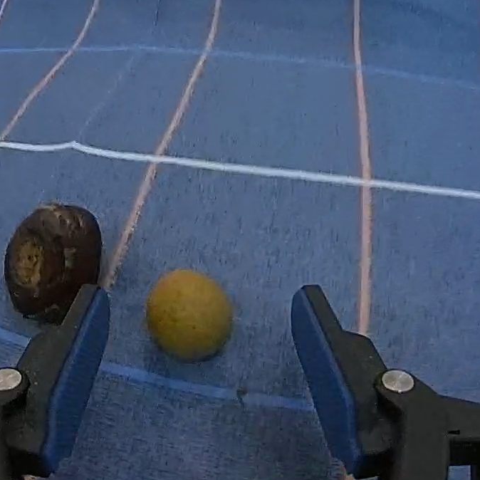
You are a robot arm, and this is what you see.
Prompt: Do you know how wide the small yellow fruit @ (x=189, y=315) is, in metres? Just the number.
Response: 0.026

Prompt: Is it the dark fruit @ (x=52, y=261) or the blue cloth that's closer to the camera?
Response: dark fruit

